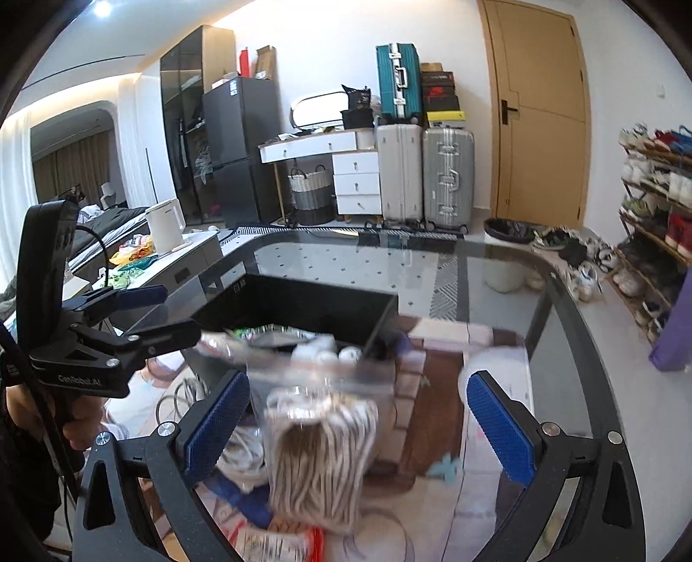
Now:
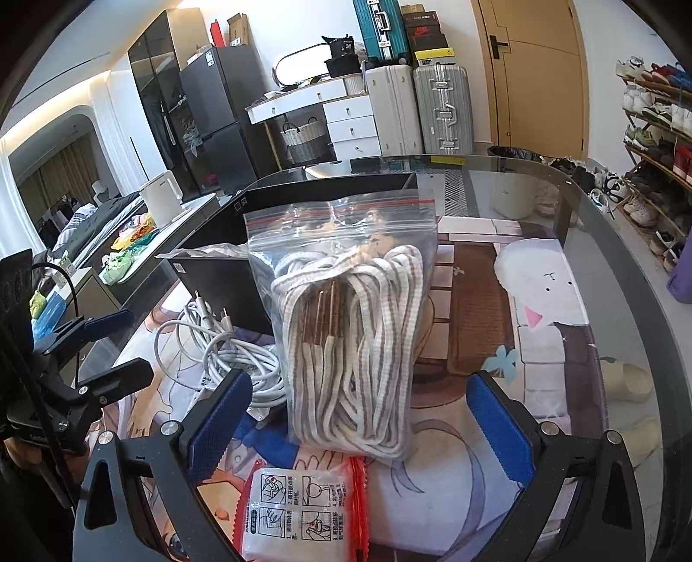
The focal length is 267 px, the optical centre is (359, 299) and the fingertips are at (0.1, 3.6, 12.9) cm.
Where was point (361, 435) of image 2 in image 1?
[322, 516]
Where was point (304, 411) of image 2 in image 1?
[282, 495]
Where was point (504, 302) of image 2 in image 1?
[460, 413]
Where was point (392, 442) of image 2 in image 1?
[344, 522]
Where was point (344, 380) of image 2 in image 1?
[313, 480]
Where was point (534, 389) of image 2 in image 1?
[468, 492]
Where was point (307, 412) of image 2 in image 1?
[284, 495]
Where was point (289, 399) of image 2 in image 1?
[271, 485]
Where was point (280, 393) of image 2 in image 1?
[264, 476]
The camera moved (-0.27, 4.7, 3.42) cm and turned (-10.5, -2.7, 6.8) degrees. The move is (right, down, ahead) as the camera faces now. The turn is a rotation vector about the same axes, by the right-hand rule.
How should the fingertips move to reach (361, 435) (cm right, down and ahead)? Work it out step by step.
Same point in image 1: (322, 516)
Lens distortion: too large to triangulate
Depth ≈ 11.0 cm
Right of the camera ≈ 0.1 cm
Down from the camera ≈ 6.2 cm
Offset = (right, down, depth) - fingertips = (0.1, 6.2, 11.0) - (0.1, 3.6, 12.9) = (0.0, 2.6, -1.9) cm
Between the fingers? no
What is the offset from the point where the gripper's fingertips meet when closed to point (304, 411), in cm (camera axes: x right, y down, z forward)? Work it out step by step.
Same point in image 1: (282, 495)
Lens distortion: too large to triangulate
Depth ≈ 11.0 cm
Right of the camera ≈ -2.4 cm
Down from the camera ≈ 5.0 cm
Offset = (right, down, depth) - fingertips = (-2.4, 5.0, 11.0) - (0.1, 3.6, 12.9) = (-2.5, 1.4, -1.9) cm
Between the fingers? maybe
